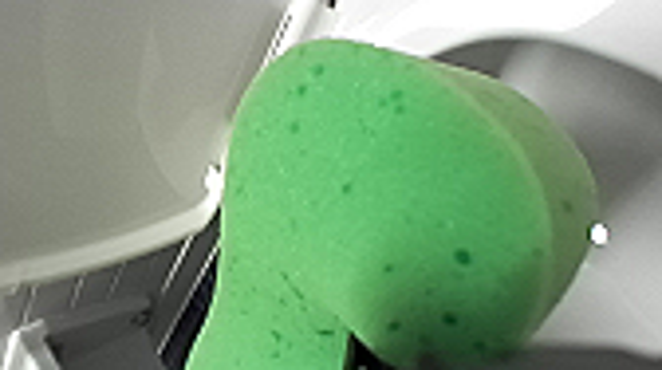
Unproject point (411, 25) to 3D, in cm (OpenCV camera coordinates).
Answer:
(5.5, -9.9, 20.8)

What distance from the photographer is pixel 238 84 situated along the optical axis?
0.267m

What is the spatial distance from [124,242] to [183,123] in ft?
0.355

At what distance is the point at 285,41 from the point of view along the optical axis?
0.817 ft

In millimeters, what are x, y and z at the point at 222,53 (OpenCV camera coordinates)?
(-71, -98, 248)

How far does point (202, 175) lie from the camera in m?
0.296

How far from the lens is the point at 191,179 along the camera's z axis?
0.292m

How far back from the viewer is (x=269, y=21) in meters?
0.242

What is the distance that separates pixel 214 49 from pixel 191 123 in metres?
0.061

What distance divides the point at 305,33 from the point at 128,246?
8.51 inches

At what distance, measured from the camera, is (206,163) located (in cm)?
29.3

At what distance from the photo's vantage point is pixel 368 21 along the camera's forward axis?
22.1 centimetres

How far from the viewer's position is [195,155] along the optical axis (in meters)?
0.286

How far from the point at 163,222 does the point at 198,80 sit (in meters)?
0.123

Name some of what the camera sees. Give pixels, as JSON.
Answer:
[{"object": "lid", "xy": [96, 127]}, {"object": "sponge", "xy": [396, 198]}]
